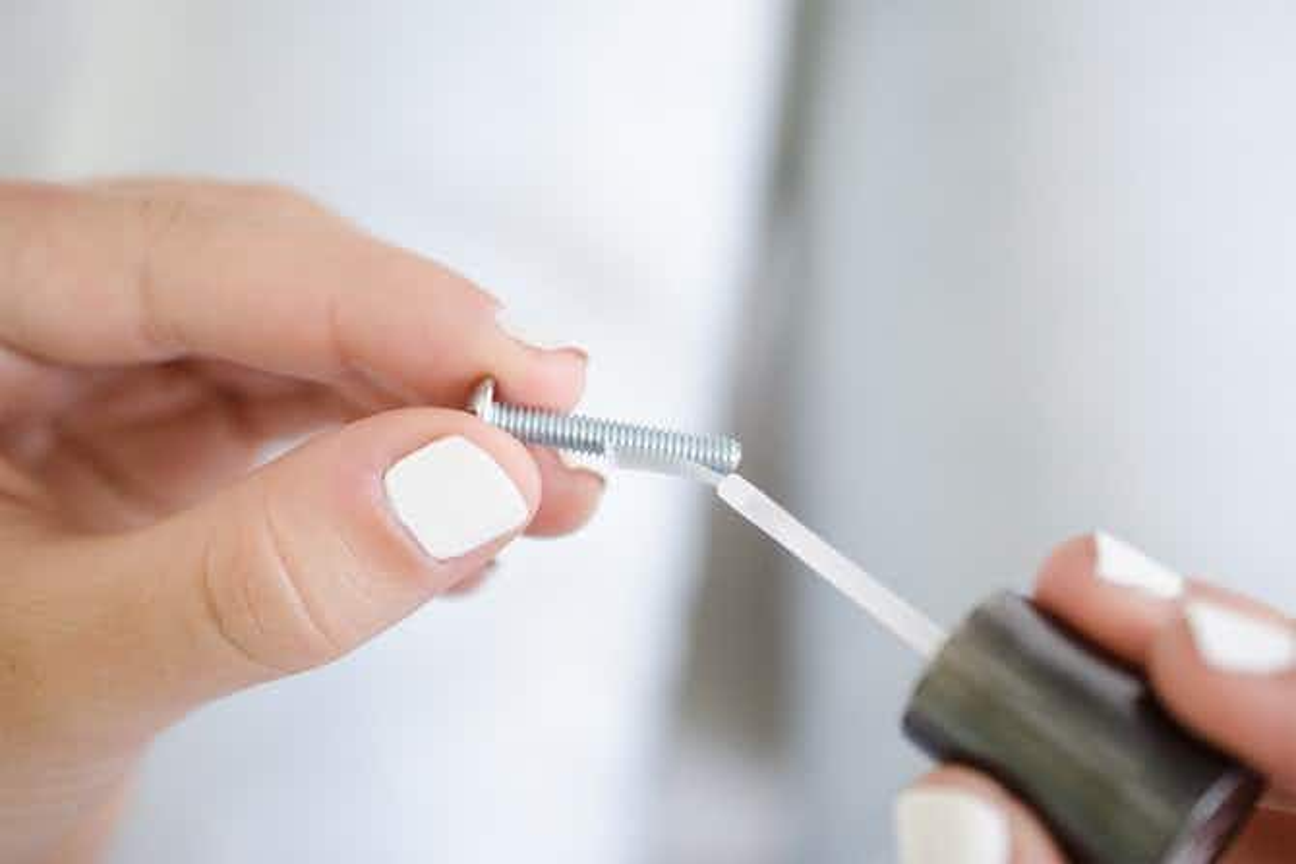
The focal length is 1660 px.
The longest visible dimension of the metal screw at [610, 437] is 1.1 inches.
